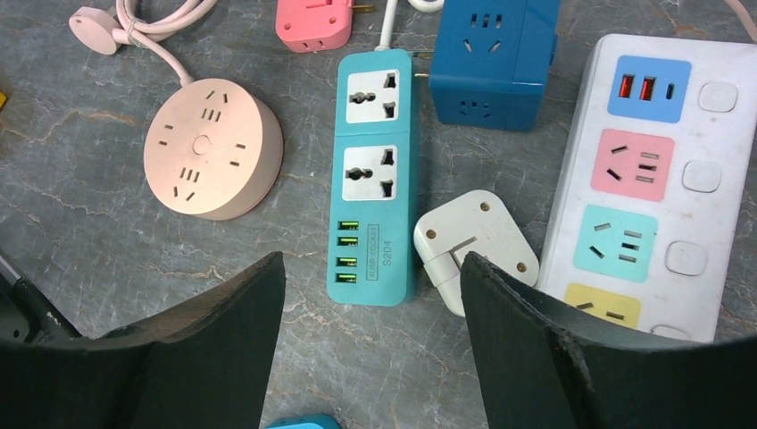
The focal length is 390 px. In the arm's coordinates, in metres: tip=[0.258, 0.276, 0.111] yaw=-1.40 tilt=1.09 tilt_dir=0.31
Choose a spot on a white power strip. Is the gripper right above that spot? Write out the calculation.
White power strip: at (655, 163)
Going straight down, the gripper lands at: (406, 268)
Gap right in the image ≈ 0.130 m
Gap up in the image ≈ 0.051 m
Image right, in the arm's axes = (cos(yaw), sin(yaw)) = (cos(-1.40), sin(-1.40)) = (0.170, -0.985)
Image up, in the arm's axes = (-sin(yaw), cos(yaw)) = (0.985, 0.170)
Move = gap right × image right + gap up × image up = 0.130 × (0.170, -0.985) + 0.051 × (0.985, 0.170) = (0.072, -0.119) m
New position = tip + move = (0.258, 0.276) + (0.072, -0.119) = (0.330, 0.157) m
Distance to move = √(0.072² + (-0.119)²) = 0.139 m
Lined up (within 0.02 m)? 0.139 ≥ 0.02, so no
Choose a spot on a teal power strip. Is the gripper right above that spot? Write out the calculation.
Teal power strip: at (377, 133)
Going straight down, the gripper lands at: (406, 268)
Gap right in the image ≈ -0.016 m
Gap up in the image ≈ 0.082 m
Image right, in the arm's axes = (cos(yaw), sin(yaw)) = (cos(-1.40), sin(-1.40)) = (0.170, -0.985)
Image up, in the arm's axes = (-sin(yaw), cos(yaw)) = (0.985, 0.170)
Move = gap right × image right + gap up × image up = -0.016 × (0.170, -0.985) + 0.082 × (0.985, 0.170) = (0.078, 0.030) m
New position = tip + move = (0.258, 0.276) + (0.078, 0.030) = (0.336, 0.306) m
Distance to move = √(0.078² + 0.030²) = 0.084 m
Lined up (within 0.02 m)? 0.084 ≥ 0.02, so no
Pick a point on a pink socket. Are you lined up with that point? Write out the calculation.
Pink socket: at (313, 21)
Going straight down, the gripper lands at: (406, 268)
Gap right in the image ≈ -0.067 m
Gap up in the image ≈ 0.178 m
Image right, in the arm's axes = (cos(yaw), sin(yaw)) = (cos(-1.40), sin(-1.40)) = (0.170, -0.985)
Image up, in the arm's axes = (-sin(yaw), cos(yaw)) = (0.985, 0.170)
Move = gap right × image right + gap up × image up = -0.067 × (0.170, -0.985) + 0.178 × (0.985, 0.170) = (0.164, 0.096) m
New position = tip + move = (0.258, 0.276) + (0.164, 0.096) = (0.422, 0.372) m
Distance to move = √(0.164² + 0.096²) = 0.190 m
Lined up (within 0.02 m)? 0.190 ≥ 0.02, so no
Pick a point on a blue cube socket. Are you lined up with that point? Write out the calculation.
Blue cube socket: at (497, 37)
Going straight down, the gripper lands at: (406, 268)
Gap right in the image ≈ 0.055 m
Gap up in the image ≈ 0.113 m
Image right, in the arm's axes = (cos(yaw), sin(yaw)) = (cos(-1.40), sin(-1.40)) = (0.170, -0.985)
Image up, in the arm's axes = (-sin(yaw), cos(yaw)) = (0.985, 0.170)
Move = gap right × image right + gap up × image up = 0.055 × (0.170, -0.985) + 0.113 × (0.985, 0.170) = (0.121, -0.035) m
New position = tip + move = (0.258, 0.276) + (0.121, -0.035) = (0.379, 0.241) m
Distance to move = √(0.121² + (-0.035)²) = 0.126 m
Lined up (within 0.02 m)? 0.126 ≥ 0.02, so no
